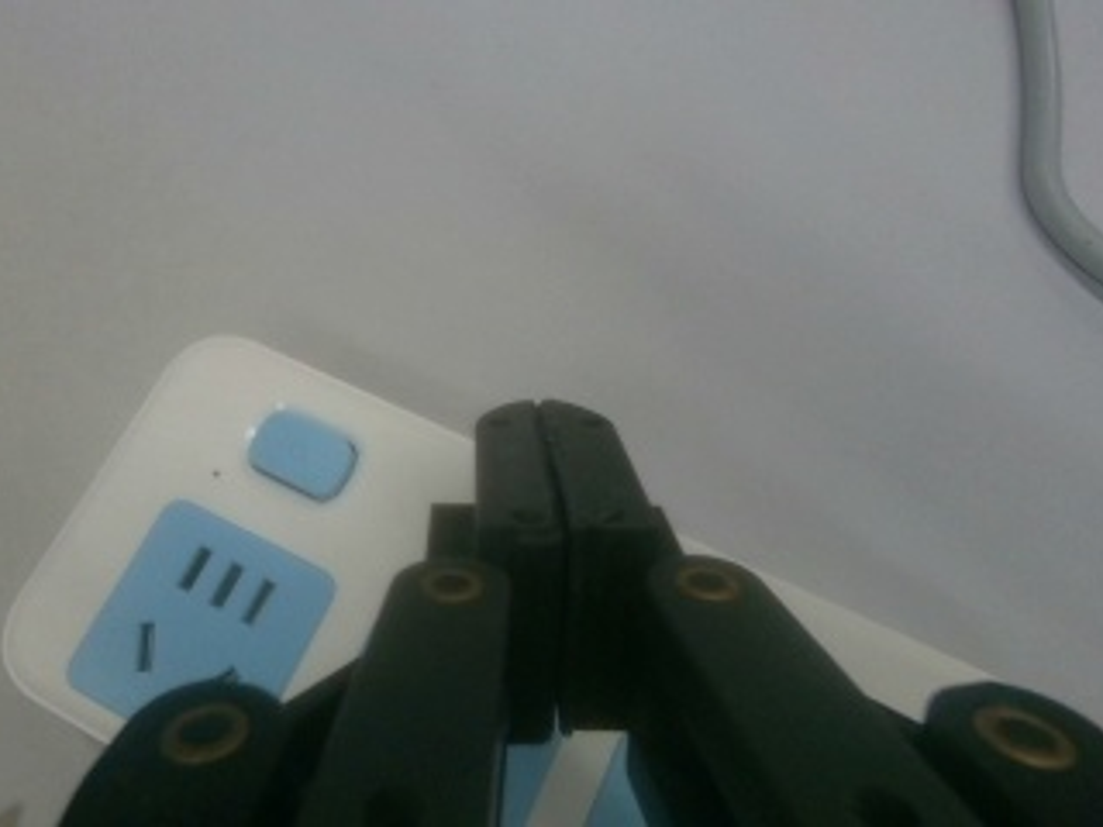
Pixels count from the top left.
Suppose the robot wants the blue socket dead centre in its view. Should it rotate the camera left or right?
left
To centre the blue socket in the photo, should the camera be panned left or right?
left
